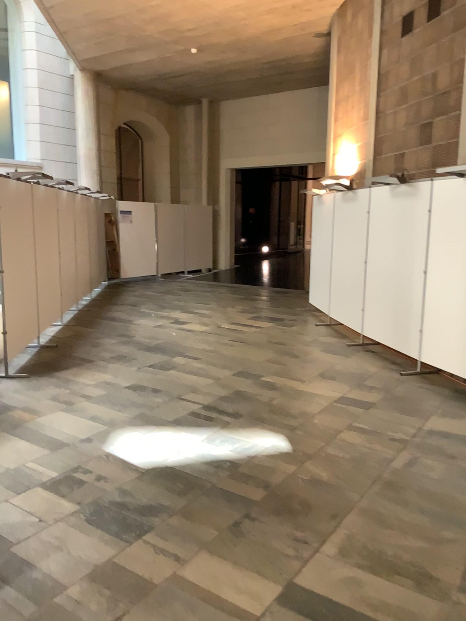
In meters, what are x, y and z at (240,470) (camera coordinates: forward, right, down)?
(3.27, 0.05, 1.06)

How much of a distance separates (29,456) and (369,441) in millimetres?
2327

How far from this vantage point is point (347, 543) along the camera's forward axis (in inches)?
99.6

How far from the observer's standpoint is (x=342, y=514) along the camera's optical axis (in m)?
2.78

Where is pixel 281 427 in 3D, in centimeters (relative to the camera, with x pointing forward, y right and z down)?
(392, 38, 94)

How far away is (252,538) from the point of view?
8.38 ft

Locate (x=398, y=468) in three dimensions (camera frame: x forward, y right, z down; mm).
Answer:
(3301, 1061, 1052)

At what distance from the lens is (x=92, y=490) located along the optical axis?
2994 millimetres

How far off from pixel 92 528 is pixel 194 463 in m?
0.88

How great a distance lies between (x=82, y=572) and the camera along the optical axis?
7.54ft

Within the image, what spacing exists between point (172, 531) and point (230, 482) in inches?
23.2

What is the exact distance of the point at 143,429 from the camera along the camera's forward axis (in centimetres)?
385

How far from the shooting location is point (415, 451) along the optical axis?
354 centimetres

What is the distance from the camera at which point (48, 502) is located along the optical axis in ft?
9.38

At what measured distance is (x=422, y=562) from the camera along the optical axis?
94.3 inches

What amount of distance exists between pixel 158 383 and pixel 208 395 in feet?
1.83
